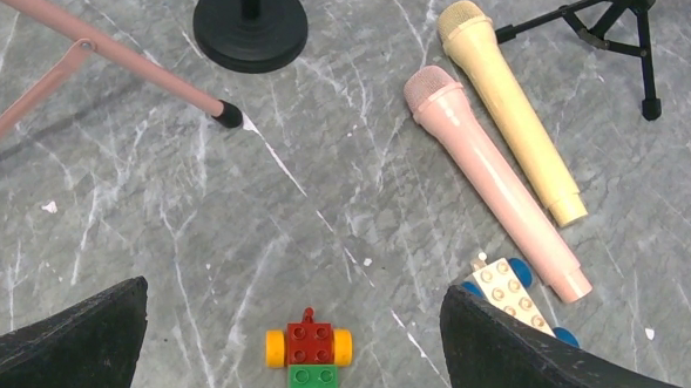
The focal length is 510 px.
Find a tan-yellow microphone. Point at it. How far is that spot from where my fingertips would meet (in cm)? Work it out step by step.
Where the fingertips would meet: pixel (292, 293), depth ~ 14.9 cm
Tan-yellow microphone: pixel (468, 36), depth ~ 46.8 cm
Forward = object depth - fingertip depth = 46.8 - 14.9 = 31.9 cm
Right of the fingertips ~ 15.1 cm
Down from the fingertips ~ -20.1 cm
Distance = sqrt(forward**2 + right**2 + down**2) = sqrt(31.9**2 + 15.1**2 + (-20.1)**2) = 40.6 cm
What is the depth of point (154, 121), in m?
0.444
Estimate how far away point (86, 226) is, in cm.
40.2
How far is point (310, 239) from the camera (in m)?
0.419
